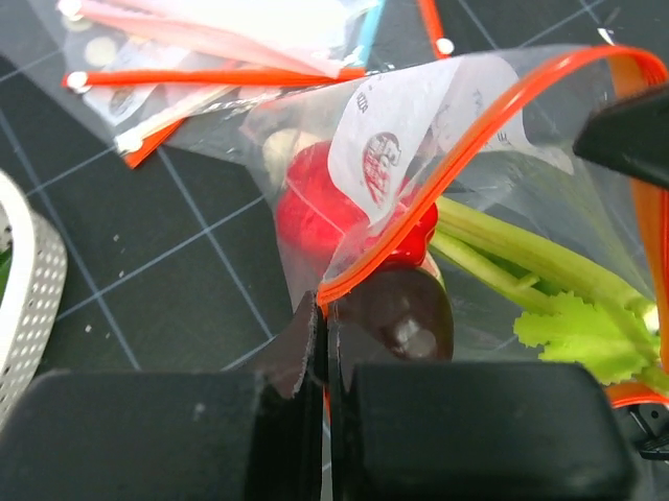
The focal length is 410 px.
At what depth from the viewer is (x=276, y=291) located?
0.34m

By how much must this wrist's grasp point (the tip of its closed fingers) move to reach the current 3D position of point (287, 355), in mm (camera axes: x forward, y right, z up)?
(-62, -7, -4)

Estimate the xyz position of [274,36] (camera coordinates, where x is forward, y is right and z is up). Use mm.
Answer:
(362, -54, 193)

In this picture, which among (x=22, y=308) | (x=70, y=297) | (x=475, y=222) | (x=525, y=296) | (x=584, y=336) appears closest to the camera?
(x=584, y=336)

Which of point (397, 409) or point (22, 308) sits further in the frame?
point (22, 308)

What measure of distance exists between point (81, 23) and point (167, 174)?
0.536ft

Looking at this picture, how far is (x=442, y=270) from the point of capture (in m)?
0.35

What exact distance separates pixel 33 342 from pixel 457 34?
17.52 inches

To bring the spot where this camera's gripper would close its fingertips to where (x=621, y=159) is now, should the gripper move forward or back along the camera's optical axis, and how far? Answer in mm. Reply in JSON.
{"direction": "back", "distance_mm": 45}

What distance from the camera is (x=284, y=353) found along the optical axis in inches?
3.48

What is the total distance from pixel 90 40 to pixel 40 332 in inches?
10.18

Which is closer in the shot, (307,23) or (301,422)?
(301,422)

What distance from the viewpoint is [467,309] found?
0.35m

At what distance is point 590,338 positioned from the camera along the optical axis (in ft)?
0.57

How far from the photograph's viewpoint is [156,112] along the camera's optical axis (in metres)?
0.35

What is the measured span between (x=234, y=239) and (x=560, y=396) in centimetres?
33.2

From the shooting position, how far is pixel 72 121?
357mm

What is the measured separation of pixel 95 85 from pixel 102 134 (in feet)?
0.15

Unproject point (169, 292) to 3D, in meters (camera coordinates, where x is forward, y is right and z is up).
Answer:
(0.339, -0.137, -0.033)

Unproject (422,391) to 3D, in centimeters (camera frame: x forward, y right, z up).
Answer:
(3.3, 0.7, -1.1)

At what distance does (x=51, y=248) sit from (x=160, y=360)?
0.391ft

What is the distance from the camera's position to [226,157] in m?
0.36

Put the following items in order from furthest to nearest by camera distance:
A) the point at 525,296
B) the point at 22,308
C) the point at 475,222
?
the point at 22,308 → the point at 475,222 → the point at 525,296

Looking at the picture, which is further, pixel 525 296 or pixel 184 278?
pixel 184 278

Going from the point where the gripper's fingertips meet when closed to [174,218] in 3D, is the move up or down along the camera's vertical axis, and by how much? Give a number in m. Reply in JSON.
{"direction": "up", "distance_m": 0.047}

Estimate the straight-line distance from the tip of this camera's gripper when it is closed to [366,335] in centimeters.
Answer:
5.0

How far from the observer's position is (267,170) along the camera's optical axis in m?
0.35
